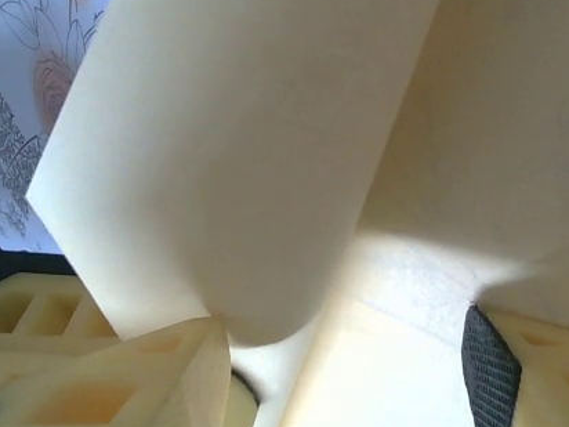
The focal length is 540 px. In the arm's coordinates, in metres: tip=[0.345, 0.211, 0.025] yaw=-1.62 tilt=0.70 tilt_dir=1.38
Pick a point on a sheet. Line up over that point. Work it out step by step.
Sheet: pixel (299, 79)
Going straight down, the gripper lands at: (397, 300)
Offset right in the picture ≈ -0.006 m
Offset up in the picture ≈ 0.046 m
Picture right, in the arm's axes = (cos(yaw), sin(yaw)) = (cos(-1.62), sin(-1.62)) = (-0.049, -0.999)
Picture up, in the arm's axes = (-sin(yaw), cos(yaw)) = (0.999, -0.049)
Move = offset right * picture right + offset up * picture up = -0.006 * (-0.049, -0.999) + 0.046 * (0.999, -0.049) = (0.046, 0.004) m
Goal = tip + move = (0.345, 0.211) + (0.046, 0.004) = (0.391, 0.215) m
Length of the move = sqrt(0.046^2 + 0.004^2) = 0.046 m
Already lined up (within 0.02 m)? 0.046 >= 0.02, so no
